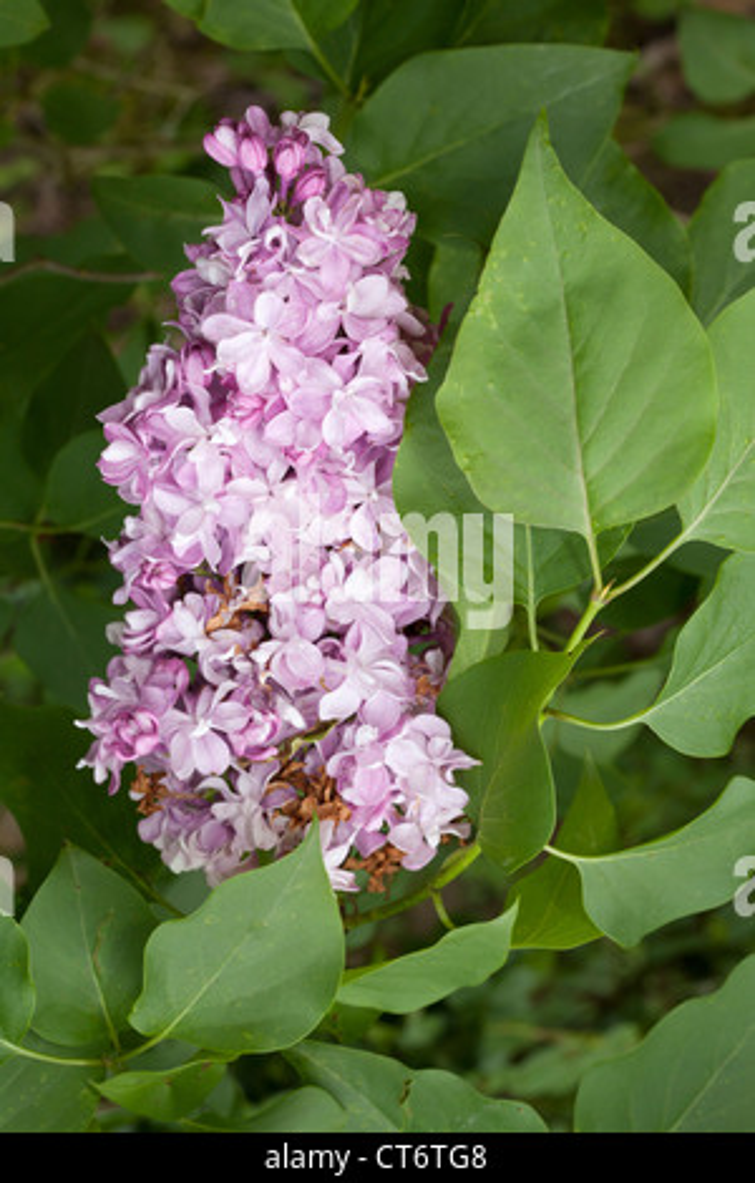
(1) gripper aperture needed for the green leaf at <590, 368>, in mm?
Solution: ~51 millimeters
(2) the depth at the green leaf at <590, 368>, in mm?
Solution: ~382 millimeters
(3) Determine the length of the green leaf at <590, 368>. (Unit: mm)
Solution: ~80 millimeters
